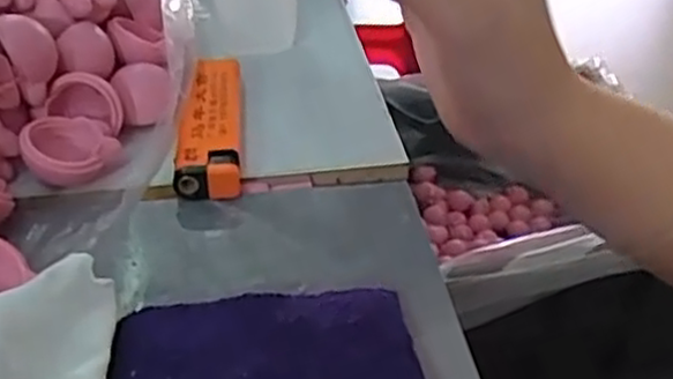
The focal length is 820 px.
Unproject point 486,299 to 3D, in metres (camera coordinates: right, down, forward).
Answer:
(0.158, 0.116, 0.880)

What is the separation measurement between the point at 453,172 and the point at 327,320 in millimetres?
940

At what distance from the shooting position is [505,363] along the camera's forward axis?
103.2cm

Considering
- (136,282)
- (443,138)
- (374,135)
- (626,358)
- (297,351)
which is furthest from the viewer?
(443,138)

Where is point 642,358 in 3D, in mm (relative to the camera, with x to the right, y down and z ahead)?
(387, 214, 1065)

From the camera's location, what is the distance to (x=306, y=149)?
352 mm

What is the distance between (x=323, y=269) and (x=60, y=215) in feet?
0.308

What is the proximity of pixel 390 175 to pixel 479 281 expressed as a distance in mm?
589

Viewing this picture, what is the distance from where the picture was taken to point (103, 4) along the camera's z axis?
317 mm

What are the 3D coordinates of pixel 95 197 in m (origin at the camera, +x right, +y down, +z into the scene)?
(-0.086, 0.003, 0.287)

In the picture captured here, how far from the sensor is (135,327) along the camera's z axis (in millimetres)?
229

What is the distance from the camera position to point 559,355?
1045mm

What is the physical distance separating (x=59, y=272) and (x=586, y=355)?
0.931 meters

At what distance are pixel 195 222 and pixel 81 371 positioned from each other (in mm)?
80

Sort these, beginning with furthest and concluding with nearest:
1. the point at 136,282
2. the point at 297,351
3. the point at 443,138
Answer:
the point at 443,138, the point at 136,282, the point at 297,351

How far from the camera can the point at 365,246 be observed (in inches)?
10.53

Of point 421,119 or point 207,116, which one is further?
point 421,119

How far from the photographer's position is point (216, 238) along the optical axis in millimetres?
271

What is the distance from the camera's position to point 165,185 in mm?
291

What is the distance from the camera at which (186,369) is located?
0.218 meters

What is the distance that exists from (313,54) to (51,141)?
0.429ft

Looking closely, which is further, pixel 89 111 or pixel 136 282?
pixel 89 111

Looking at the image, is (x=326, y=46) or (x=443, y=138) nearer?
(x=326, y=46)
